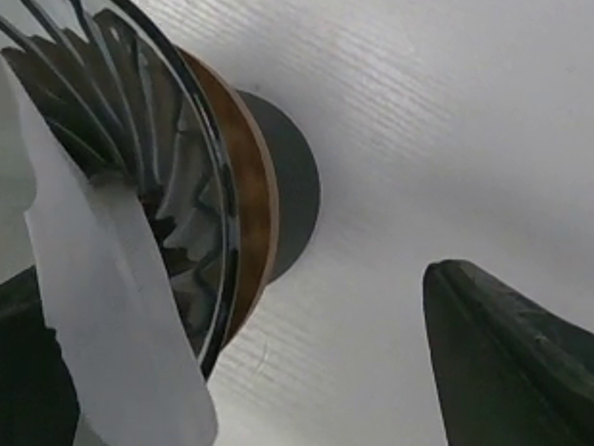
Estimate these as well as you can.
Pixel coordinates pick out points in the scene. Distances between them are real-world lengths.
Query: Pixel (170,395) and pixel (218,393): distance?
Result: 23.0 cm.
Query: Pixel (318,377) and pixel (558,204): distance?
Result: 12.4 cm.
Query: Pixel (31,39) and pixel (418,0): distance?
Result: 20.3 cm.
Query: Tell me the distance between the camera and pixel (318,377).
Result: 33.2 cm.
